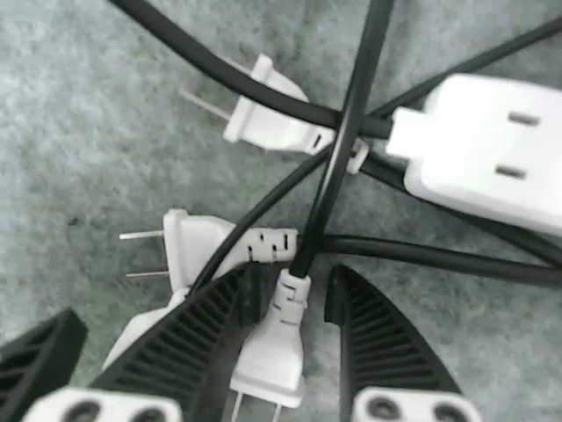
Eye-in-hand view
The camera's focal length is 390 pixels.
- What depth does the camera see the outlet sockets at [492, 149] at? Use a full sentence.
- The distance between the lens and the outlet sockets at [492, 149] is 88 millimetres.
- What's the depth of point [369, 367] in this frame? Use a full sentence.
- Looking through the camera, point [369, 367] is about 86 millimetres away.
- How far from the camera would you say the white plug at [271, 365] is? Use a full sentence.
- The distance between the lens and the white plug at [271, 365] is 116 millimetres.
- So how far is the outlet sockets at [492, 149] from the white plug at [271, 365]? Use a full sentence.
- The direct distance between the outlet sockets at [492, 149] and the white plug at [271, 365] works out to 82 millimetres.
